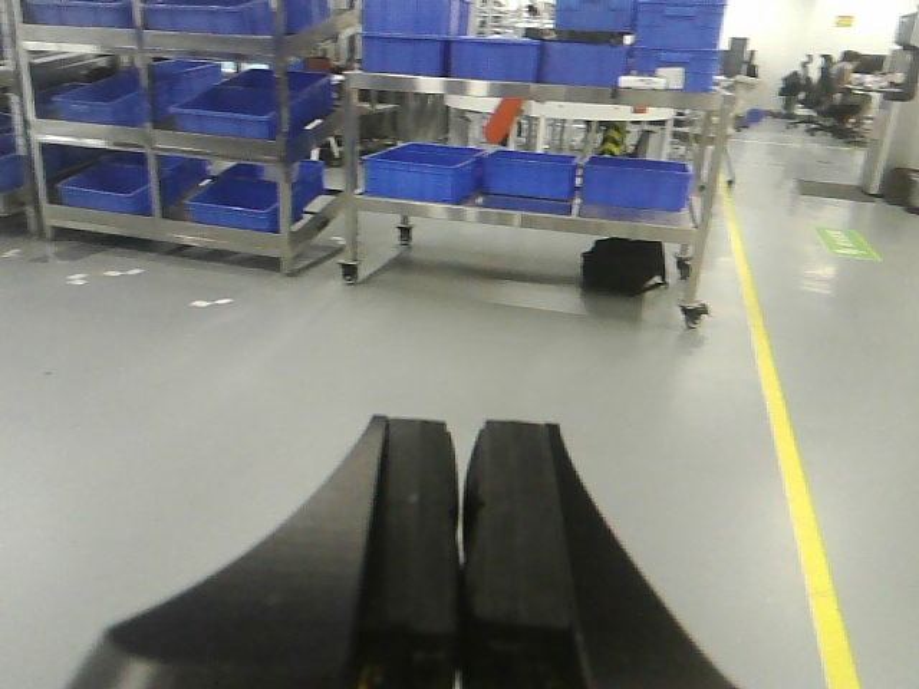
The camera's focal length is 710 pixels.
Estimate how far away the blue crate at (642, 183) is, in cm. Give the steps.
Actual span ≈ 41.4 cm
Edges: (584, 179), (690, 187)
Span in the image = √((690 - 584)² + (187 - 179)²) = 106 px
Distance from the camera = focal length · actual span / span in the image = 710 · 41.4 / 106 = 277.3 cm
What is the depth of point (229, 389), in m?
2.06
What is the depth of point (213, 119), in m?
2.87
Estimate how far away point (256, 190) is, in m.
3.27
